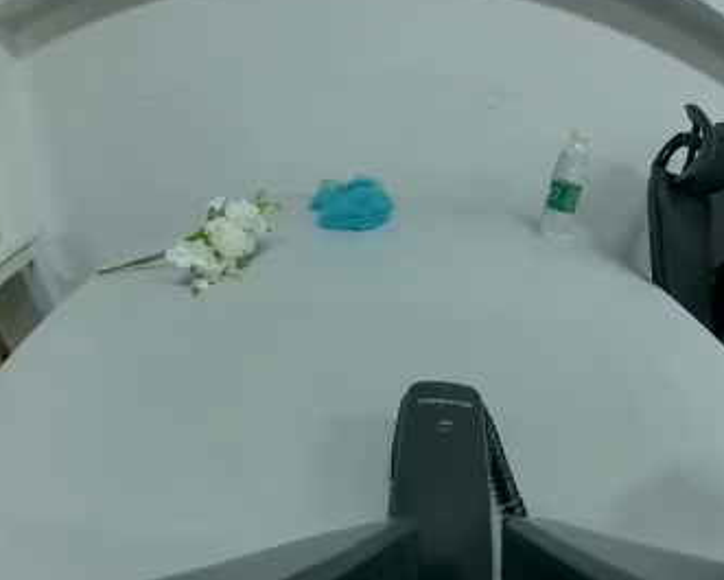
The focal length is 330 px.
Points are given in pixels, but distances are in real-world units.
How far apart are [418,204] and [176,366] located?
647mm

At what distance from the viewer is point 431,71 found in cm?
85.4

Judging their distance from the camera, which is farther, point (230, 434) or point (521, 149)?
point (521, 149)

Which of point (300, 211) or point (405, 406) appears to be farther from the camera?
point (300, 211)

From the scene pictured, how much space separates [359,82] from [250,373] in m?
0.859

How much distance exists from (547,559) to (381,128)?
1011mm

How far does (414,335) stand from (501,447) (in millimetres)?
161

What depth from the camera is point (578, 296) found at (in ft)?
1.352

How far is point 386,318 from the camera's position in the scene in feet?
1.237

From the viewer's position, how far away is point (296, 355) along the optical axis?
32.8 cm

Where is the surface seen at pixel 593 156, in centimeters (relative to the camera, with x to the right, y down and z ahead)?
(69.9, -46.9, 88.6)

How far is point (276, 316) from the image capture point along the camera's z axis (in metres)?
0.392

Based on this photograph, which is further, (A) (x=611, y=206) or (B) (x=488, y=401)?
(A) (x=611, y=206)

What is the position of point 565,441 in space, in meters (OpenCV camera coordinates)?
(0.158, 0.117, 0.208)

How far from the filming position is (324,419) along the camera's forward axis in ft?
0.840

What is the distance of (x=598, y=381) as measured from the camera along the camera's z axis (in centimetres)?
26.2

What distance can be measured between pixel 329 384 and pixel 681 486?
31.6 cm

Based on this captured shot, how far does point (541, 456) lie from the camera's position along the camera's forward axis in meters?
0.200

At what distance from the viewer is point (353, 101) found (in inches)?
35.52

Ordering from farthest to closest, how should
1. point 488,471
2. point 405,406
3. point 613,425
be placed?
point 613,425 > point 405,406 > point 488,471

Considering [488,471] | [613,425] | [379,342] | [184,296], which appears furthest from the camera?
[184,296]

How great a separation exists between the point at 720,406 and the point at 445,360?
0.321m

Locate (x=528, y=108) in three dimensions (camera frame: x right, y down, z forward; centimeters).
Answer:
(44.5, -55.6, 86.1)
